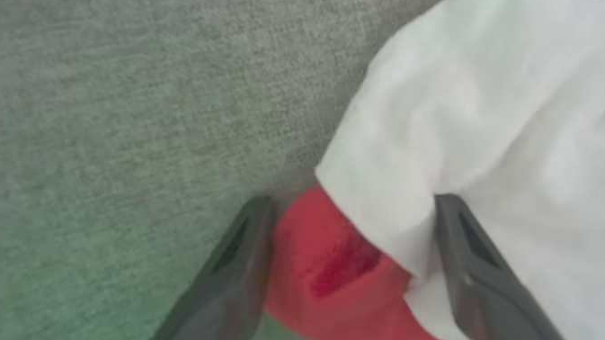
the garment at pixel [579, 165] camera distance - 3.6 inches
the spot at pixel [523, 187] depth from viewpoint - 3.6 inches
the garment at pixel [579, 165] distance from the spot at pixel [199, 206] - 3.2 inches
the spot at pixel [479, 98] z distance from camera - 3.5 inches
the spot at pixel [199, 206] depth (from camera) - 3.6 inches
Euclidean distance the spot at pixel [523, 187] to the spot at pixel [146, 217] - 3.1 inches
